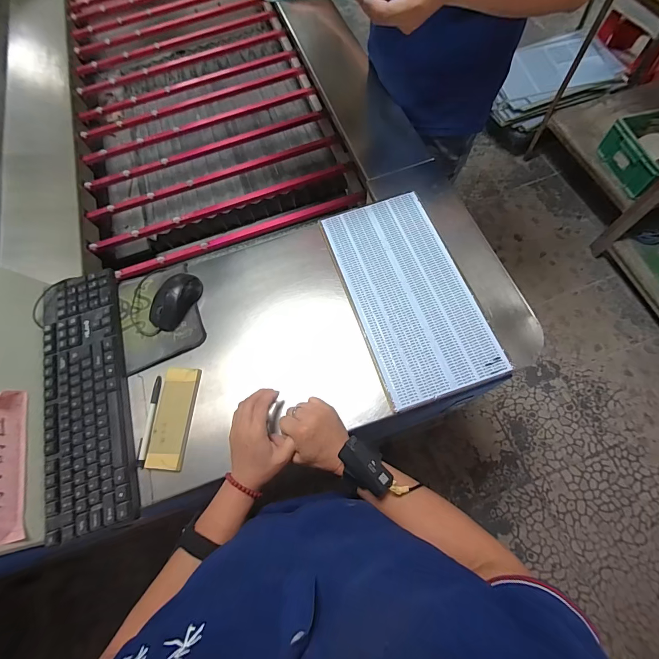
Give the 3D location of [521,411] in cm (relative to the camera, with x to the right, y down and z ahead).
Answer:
(75.6, 32.5, 138.0)

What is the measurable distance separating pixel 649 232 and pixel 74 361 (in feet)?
6.88

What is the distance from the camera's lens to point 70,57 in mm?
1105

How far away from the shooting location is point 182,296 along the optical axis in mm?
601

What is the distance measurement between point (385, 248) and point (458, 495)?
3.571 ft

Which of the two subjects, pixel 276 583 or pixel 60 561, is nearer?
pixel 276 583

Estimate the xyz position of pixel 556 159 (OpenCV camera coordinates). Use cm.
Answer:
(132.7, -99.7, 205.0)

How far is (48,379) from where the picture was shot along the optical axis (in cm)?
56.8

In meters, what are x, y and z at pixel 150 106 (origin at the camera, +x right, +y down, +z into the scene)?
(-0.622, -0.775, 1.218)

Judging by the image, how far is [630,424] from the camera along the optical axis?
1.34m

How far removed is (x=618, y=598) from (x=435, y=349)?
4.293 feet

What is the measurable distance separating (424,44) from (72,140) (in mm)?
927

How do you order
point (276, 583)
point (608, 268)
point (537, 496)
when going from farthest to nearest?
1. point (608, 268)
2. point (537, 496)
3. point (276, 583)

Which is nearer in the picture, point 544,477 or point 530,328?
point 530,328

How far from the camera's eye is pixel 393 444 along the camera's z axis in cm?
134.1

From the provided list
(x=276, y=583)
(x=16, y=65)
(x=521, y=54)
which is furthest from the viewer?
(x=521, y=54)

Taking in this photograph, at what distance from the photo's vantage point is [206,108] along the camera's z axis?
121.7 centimetres

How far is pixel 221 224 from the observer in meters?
1.06

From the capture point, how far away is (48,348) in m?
0.59

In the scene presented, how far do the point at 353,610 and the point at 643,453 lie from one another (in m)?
1.59

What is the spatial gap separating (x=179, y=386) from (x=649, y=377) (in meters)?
1.73

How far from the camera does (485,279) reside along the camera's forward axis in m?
0.59
